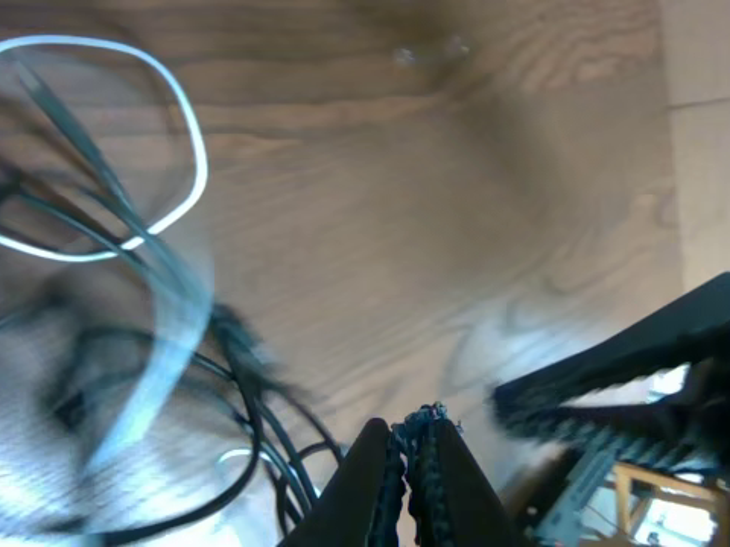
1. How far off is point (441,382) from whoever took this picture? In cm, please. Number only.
39.7
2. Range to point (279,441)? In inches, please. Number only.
12.0
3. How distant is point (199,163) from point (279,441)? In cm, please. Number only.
16.8
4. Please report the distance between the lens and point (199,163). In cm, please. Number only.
27.0
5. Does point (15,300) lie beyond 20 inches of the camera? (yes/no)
No
